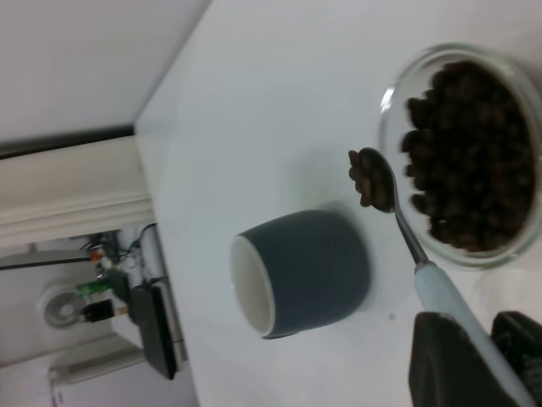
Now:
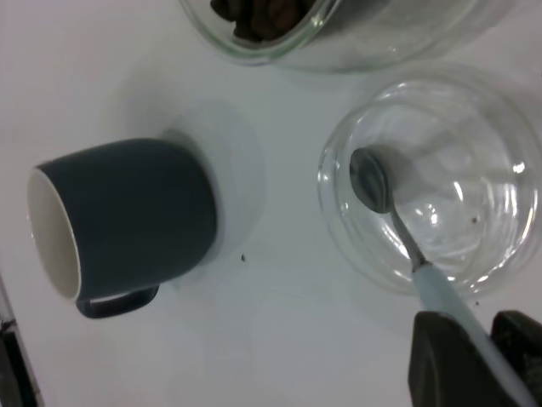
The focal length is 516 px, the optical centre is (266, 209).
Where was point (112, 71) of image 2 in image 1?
[291, 142]
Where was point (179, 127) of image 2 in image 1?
[346, 204]
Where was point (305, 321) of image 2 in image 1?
hidden
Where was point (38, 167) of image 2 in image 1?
[244, 238]
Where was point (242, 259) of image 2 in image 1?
[390, 317]
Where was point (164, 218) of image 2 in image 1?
[333, 284]
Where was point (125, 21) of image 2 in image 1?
[308, 111]
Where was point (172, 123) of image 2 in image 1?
[340, 198]
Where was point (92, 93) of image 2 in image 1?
[269, 152]
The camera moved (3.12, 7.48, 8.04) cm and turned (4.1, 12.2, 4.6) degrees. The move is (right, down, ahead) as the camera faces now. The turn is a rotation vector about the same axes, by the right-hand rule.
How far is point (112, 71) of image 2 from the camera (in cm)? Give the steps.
Match in image 1: (291, 142)
Lens distortion: small
With the camera's turn undone = (291, 142) rotated by (-4.1, -12.2, -4.6) degrees = (177, 181)
Parallax in y = 181 - 71 = 110 px
Pixels from centre = 181 - 209 = -28 px
Depth = (focal length · move down - pixels from centre · move ahead) / parallax = (516 · 7.48 - (-28) · 8.04) / 110 = (3859.68 - (-225.12)) / 110 = 4084.8 / 110 = 37.1 cm
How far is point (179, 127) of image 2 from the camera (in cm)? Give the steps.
Match in image 1: (346, 204)
Lens distortion: small
With the camera's turn undone = (346, 204) rotated by (-4.1, -12.2, -4.6) degrees = (236, 239)
Parallax in y = 239 - 127 = 112 px
Pixels from centre = 239 - 209 = 30 px
Depth = (focal length · move down - pixels from centre · move ahead) / parallax = (516 · 7.48 - 30 · 8.04) / 112 = (3859.68 - 241.2) / 112 = 3618.48 / 112 = 32.3 cm
